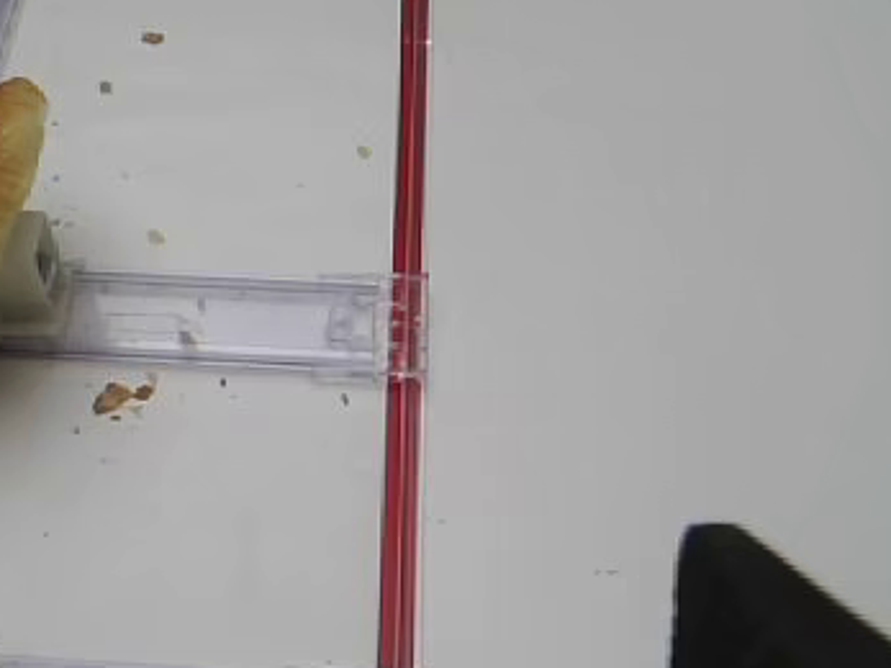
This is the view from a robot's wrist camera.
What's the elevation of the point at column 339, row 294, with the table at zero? It's 0.000 m up.
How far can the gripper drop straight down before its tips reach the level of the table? The tips are 0.225 m up.
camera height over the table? It's 0.340 m up.
